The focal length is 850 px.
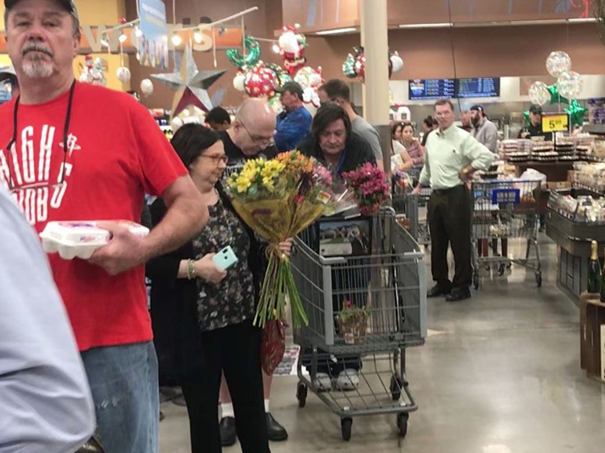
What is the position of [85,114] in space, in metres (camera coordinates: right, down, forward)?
(-0.57, -0.29, 2.21)

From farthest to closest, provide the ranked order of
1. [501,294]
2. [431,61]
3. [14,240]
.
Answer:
[431,61] → [501,294] → [14,240]

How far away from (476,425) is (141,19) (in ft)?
12.4

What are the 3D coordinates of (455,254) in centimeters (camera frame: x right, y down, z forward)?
(138, 25, 771)

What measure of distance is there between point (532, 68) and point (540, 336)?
10276 millimetres

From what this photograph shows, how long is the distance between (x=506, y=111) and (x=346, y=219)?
1343 cm

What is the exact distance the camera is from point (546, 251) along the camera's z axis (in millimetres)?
10397

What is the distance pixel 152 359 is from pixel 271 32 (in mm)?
16473

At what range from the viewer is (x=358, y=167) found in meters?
4.91

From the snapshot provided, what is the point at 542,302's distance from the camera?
294 inches

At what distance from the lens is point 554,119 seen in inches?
481

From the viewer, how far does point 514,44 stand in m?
15.6

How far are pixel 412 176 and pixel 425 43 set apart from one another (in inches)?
208

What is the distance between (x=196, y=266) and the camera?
337cm

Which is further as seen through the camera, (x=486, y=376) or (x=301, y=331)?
(x=486, y=376)

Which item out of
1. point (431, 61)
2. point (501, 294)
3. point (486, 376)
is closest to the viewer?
point (486, 376)

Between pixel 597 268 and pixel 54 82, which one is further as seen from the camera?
pixel 597 268

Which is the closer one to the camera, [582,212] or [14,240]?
[14,240]

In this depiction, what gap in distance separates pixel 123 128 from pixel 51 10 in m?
0.37

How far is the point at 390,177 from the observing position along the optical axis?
244 inches

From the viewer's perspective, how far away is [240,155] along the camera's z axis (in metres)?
4.34

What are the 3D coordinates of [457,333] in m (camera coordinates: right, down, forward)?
(1.18, 0.82, 6.52)

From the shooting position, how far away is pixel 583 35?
15.4 m
